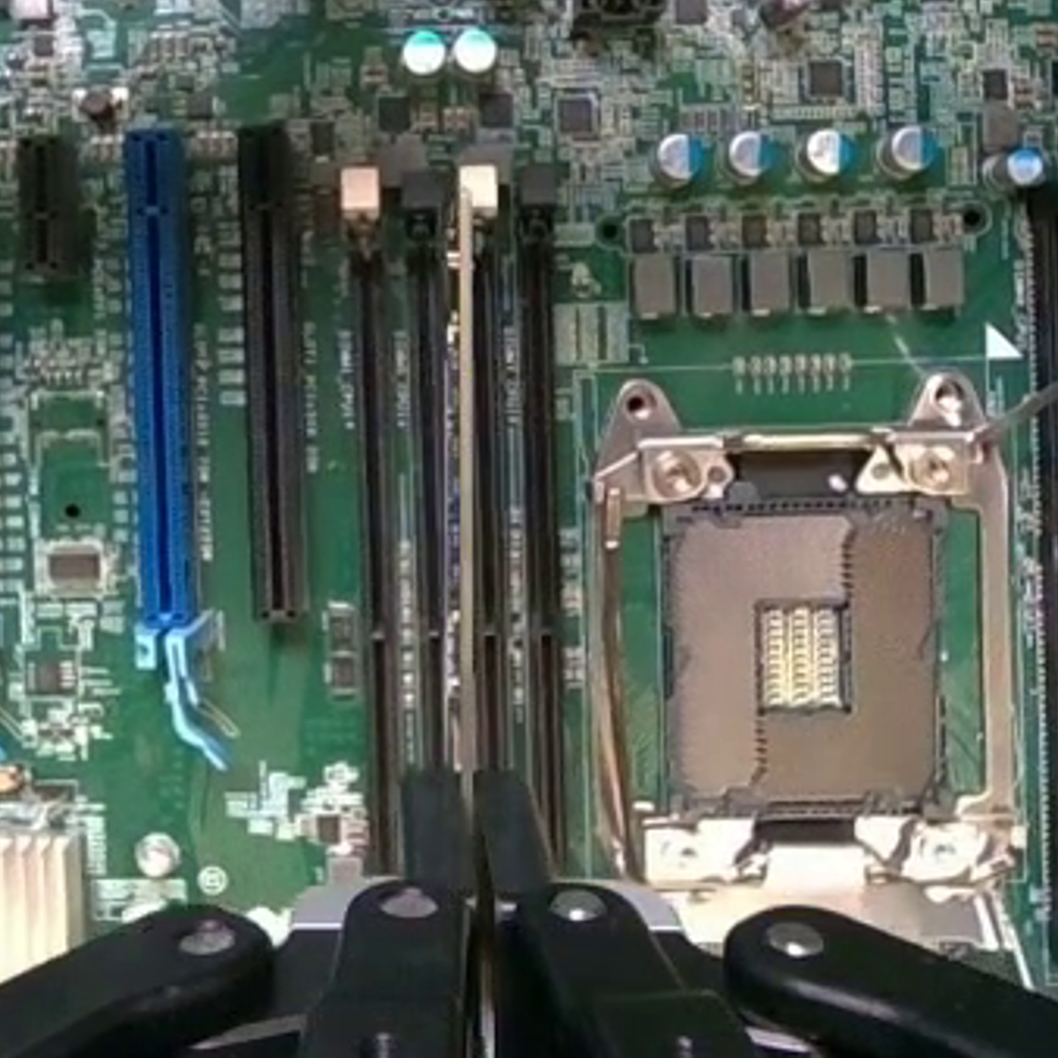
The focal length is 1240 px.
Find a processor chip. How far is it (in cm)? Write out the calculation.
Location: (799, 602)
Endpoints: (802, 502), (802, 815)
Apparent size = 815 - 502 = 313 px
Real size ≈ 5.8 cm
Distance from the camera = focal length · real size / apparent size = 1240 · 5.8 / 313 = 23.0 cm
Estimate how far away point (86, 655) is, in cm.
23.4
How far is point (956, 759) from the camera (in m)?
0.225
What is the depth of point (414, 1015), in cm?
8.3
